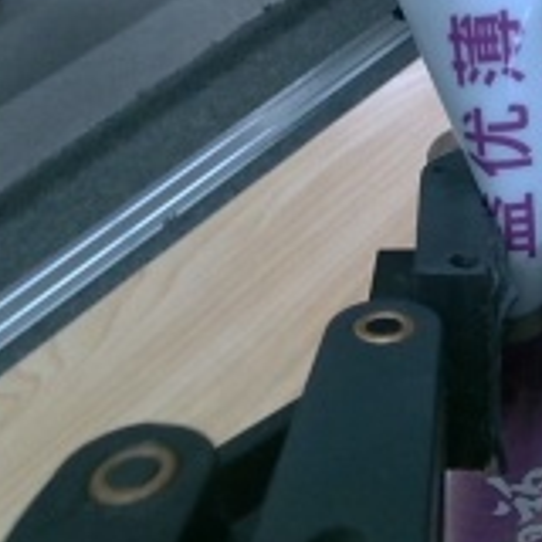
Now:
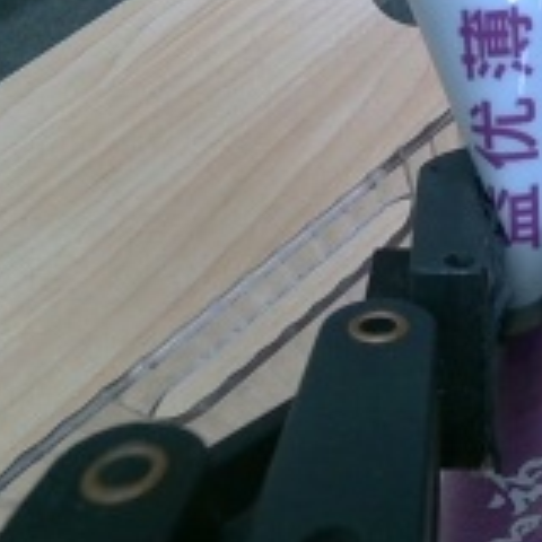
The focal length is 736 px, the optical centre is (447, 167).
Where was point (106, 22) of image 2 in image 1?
[254, 191]
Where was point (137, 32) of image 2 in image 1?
[274, 197]
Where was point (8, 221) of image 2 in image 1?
[202, 326]
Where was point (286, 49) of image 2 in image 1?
[373, 207]
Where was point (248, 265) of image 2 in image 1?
hidden
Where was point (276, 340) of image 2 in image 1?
hidden
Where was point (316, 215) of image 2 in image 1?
hidden
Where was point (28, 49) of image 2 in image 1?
[121, 182]
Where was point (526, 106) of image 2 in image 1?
moved
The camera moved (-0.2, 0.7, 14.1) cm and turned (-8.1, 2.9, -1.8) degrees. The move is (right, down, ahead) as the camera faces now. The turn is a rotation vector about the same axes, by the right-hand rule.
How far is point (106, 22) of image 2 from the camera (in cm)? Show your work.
Same point in image 1: (254, 191)
Lens distortion: small
Corrected for the turn = (254, 191) rotated by (8.1, -2.9, 1.8) degrees = (213, 79)
Shift in x = 213 - 106 = 107 px
Pixels from centre = 213 - 447 = -234 px
Depth = (focal length × move right - pixels from centre × move ahead) / shift = (736 × (-0.2) - (-234) × 14.1) / 107 = (-147.2 - (-3299.4)) / 107 = 3152.2 / 107 = 29.5 cm
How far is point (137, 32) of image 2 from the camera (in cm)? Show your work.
Same point in image 1: (274, 197)
Lens distortion: small
Corrected for the turn = (274, 197) rotated by (8.1, -2.9, 1.8) degrees = (234, 86)
Shift in x = 234 - 137 = 97 px
Pixels from centre = 234 - 447 = -213 px
Depth = (focal length × move right - pixels from centre × move ahead) / shift = (736 × (-0.2) - (-213) × 14.1) / 97 = (-147.2 - (-3003.3)) / 97 = 2856.1 / 97 = 29.4 cm
